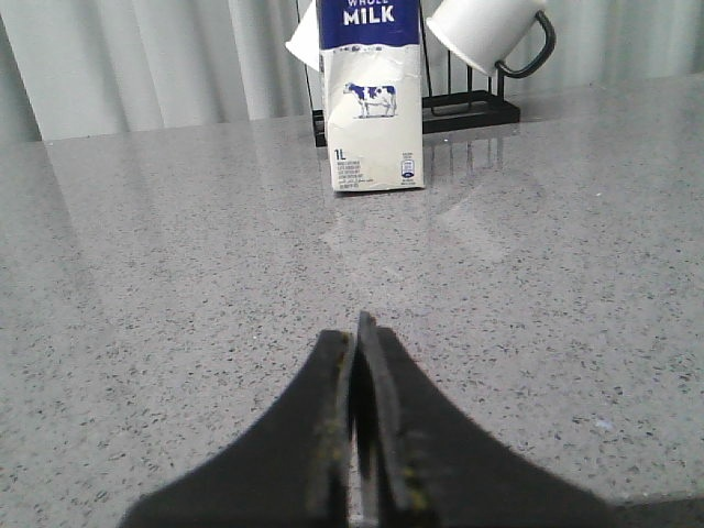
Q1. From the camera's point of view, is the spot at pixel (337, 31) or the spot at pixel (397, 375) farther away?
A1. The spot at pixel (337, 31)

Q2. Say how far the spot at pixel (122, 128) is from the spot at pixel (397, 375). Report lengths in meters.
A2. 0.751 m

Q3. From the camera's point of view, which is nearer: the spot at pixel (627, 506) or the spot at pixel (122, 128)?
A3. The spot at pixel (627, 506)

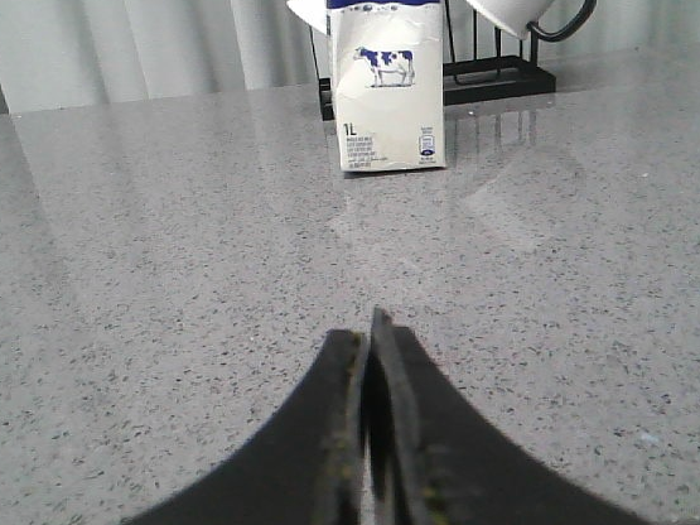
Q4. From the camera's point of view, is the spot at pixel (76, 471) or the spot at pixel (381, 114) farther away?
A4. The spot at pixel (381, 114)

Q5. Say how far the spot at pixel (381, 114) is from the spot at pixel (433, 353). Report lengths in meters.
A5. 0.208 m

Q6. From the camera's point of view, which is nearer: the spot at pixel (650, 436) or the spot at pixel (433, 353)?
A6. The spot at pixel (650, 436)

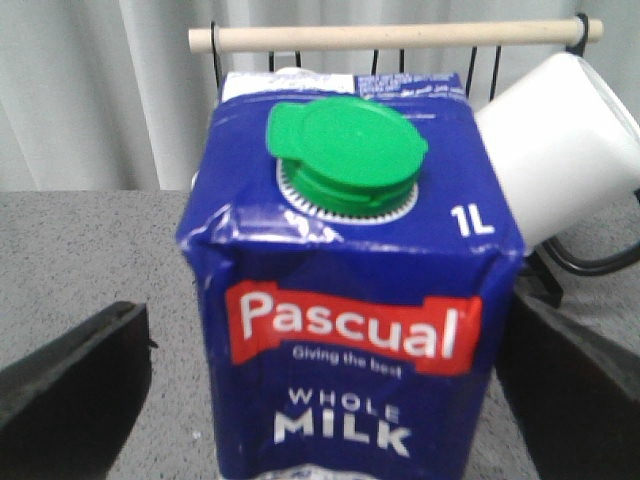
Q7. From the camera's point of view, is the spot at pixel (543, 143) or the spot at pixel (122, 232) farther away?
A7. The spot at pixel (122, 232)

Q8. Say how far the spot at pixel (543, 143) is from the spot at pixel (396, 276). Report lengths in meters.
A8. 0.189 m

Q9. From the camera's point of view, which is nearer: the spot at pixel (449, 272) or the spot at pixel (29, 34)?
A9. The spot at pixel (449, 272)

